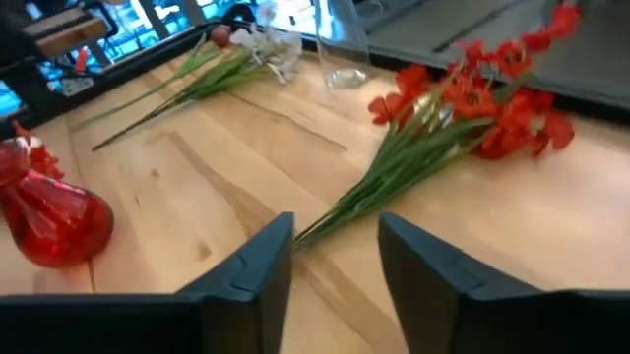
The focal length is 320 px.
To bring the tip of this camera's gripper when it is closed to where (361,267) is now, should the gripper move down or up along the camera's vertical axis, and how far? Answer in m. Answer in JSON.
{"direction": "down", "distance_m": 0.037}

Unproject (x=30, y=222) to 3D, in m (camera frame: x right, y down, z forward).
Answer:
(-0.209, 0.036, 0.234)

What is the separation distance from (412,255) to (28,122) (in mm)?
601

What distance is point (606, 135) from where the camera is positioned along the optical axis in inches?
8.37

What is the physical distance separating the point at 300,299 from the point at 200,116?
248mm

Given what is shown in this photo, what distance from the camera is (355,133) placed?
27.5cm

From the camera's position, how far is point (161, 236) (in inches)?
9.64

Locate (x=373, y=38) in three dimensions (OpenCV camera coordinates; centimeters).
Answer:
(7.7, -17.2, 40.5)

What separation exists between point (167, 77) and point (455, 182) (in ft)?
1.357

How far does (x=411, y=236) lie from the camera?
85mm

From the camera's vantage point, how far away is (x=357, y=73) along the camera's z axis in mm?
339

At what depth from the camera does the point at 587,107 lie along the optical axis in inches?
8.80

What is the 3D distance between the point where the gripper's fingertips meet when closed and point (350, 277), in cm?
9.0

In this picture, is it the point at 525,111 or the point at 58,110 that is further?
the point at 58,110

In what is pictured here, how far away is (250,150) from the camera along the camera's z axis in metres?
0.291

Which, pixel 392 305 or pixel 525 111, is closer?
pixel 392 305

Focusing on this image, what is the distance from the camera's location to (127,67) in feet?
1.690

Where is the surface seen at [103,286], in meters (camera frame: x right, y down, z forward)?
(-0.147, 0.079, 0.224)

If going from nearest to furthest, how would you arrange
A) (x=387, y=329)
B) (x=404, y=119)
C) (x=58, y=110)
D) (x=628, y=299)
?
1. (x=628, y=299)
2. (x=387, y=329)
3. (x=404, y=119)
4. (x=58, y=110)

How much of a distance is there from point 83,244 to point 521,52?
356mm

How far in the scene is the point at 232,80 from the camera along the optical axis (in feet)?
1.295

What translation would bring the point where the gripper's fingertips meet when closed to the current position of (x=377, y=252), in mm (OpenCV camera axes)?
(29, 29, 85)

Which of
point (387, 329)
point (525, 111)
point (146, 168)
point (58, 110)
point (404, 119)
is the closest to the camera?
point (387, 329)

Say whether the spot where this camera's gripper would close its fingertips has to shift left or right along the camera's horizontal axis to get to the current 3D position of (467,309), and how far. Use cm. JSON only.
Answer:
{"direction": "right", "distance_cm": 1.8}

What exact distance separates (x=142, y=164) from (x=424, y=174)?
0.872ft

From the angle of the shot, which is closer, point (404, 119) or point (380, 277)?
point (380, 277)

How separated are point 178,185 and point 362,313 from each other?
19.4 centimetres
